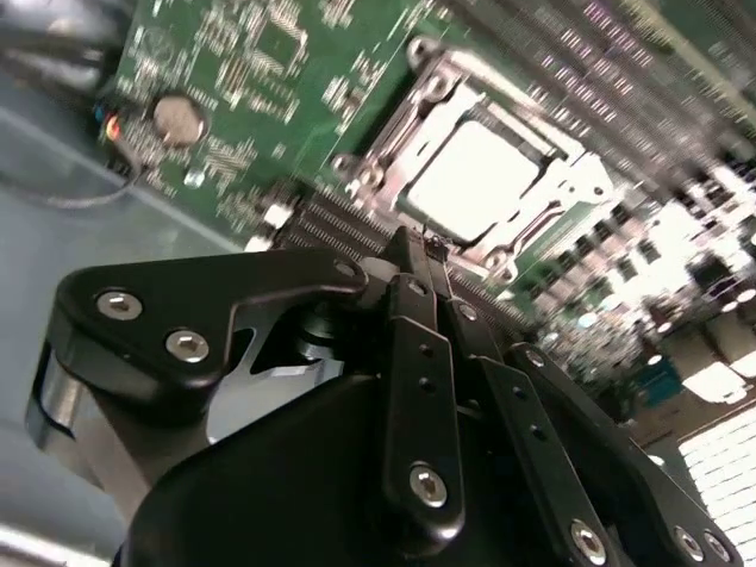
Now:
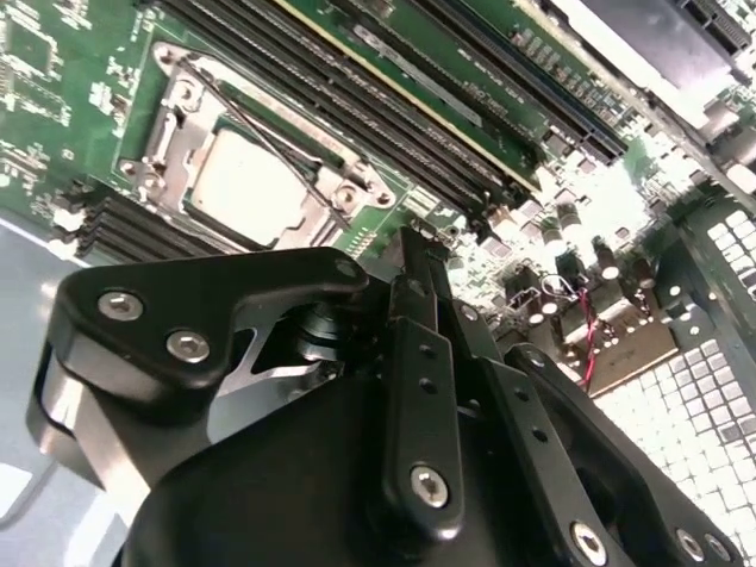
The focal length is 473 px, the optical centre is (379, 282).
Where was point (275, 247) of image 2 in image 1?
[477, 243]
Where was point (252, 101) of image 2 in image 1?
[498, 94]
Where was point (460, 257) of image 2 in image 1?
[656, 249]
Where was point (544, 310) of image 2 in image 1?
[741, 297]
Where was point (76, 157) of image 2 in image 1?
[287, 155]
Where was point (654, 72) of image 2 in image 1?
out of view
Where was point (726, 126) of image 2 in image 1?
out of view
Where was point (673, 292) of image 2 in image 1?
out of view
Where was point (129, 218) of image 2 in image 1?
[328, 215]
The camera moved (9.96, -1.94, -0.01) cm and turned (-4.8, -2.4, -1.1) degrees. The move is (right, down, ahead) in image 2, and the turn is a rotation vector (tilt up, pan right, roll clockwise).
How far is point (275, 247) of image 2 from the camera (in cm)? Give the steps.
Same point in image 1: (477, 243)
Lens distortion: small
Without the rotation = (477, 243) rotated by (4.8, 2.4, 1.1) degrees = (500, 204)
Parallax in x = 500 - 275 = 225 px
Pixels from centre = 500 - 379 = 121 px
Depth = (focal length * move right - pixels from centre * move ahead) / parallax = (473 * 9.96 - 121 * (-0.01)) / 225 = (4711.08 - (-1.21)) / 225 = 4712.29 / 225 = 20.9 cm
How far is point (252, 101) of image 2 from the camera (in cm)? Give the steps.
Same point in image 1: (498, 94)
Lens distortion: small
Without the rotation = (498, 94) rotated by (4.8, 2.4, 1.1) degrees = (529, 46)
Parallax in x = 529 - 252 = 277 px
Pixels from centre = 529 - 379 = 150 px
Depth = (focal length * move right - pixels from centre * move ahead) / parallax = (473 * 9.96 - 150 * (-0.01)) / 277 = (4711.08 - (-1.5)) / 277 = 4712.58 / 277 = 17.0 cm
